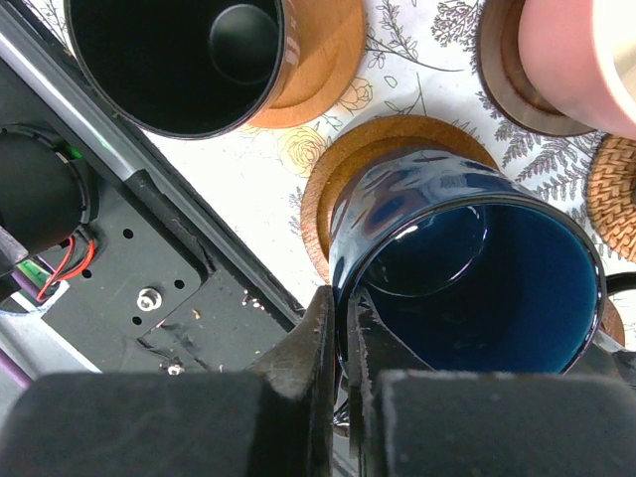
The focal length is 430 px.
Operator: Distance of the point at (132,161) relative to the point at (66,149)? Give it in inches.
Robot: 1.3 inches.
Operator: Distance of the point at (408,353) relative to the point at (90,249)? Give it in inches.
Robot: 8.8 inches.
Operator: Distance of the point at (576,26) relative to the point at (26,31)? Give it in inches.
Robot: 10.0 inches.
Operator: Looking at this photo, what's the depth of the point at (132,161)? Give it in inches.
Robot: 9.6 inches.
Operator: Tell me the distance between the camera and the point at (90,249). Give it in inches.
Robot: 10.0 inches.
